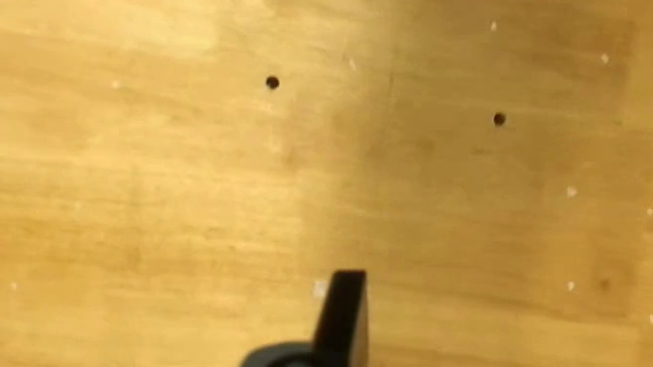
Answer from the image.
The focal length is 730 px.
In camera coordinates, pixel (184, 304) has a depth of 55 centimetres.
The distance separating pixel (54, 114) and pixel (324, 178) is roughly 19 centimetres.
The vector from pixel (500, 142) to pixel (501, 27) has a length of 8 centimetres.
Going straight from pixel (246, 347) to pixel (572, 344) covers 25 centimetres.
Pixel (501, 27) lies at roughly 52 centimetres from the camera.
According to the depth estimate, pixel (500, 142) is 53 centimetres from the camera.
